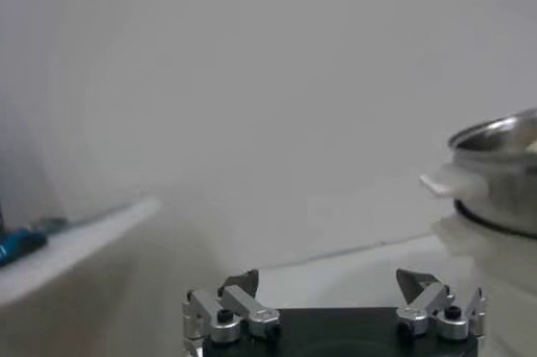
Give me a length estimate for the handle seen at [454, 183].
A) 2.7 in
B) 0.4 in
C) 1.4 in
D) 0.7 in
A) 2.7 in
